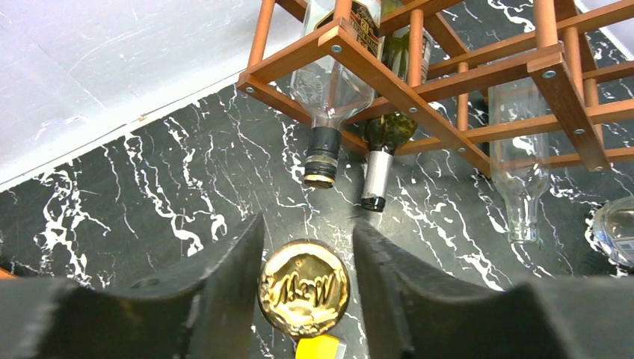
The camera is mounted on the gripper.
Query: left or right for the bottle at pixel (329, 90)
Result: right
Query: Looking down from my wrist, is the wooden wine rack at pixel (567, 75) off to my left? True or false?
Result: false
